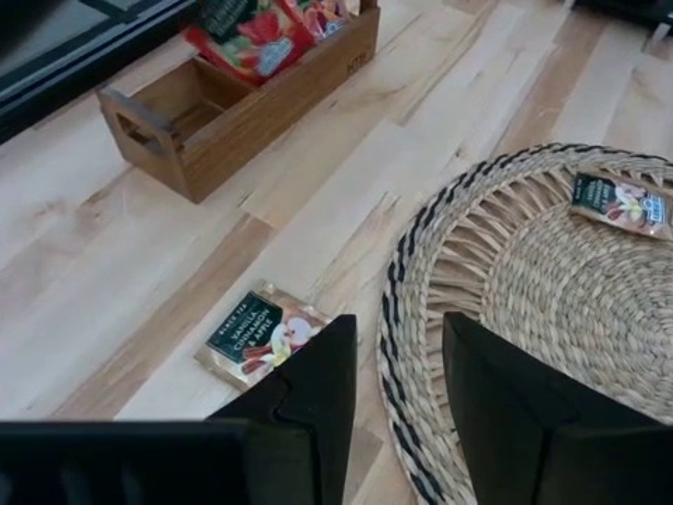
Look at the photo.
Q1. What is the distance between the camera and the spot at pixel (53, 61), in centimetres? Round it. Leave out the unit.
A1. 40

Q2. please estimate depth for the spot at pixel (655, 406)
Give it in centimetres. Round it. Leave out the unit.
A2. 24

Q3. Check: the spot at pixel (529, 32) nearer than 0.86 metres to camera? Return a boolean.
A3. true

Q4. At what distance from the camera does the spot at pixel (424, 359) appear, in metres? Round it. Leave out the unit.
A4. 0.26

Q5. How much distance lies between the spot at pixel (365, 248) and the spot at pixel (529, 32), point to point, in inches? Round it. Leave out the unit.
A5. 13

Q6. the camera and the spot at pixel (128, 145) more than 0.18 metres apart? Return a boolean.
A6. true

